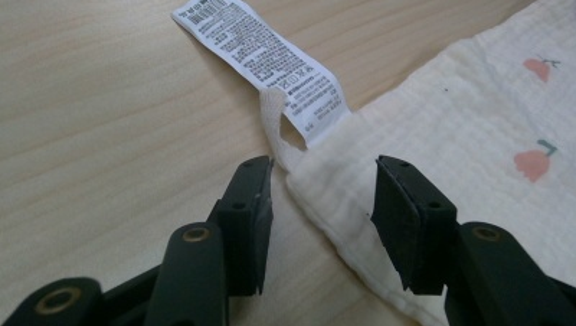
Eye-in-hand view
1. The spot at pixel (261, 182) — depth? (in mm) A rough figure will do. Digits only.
82
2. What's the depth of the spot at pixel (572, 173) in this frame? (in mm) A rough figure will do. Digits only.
153
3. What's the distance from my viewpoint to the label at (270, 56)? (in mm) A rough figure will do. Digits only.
143
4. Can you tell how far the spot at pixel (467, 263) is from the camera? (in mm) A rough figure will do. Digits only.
61
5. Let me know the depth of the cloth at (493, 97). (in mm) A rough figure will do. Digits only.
167
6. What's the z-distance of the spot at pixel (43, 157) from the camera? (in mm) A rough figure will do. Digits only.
104
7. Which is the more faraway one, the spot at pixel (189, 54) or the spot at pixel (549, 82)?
spot at pixel (549, 82)
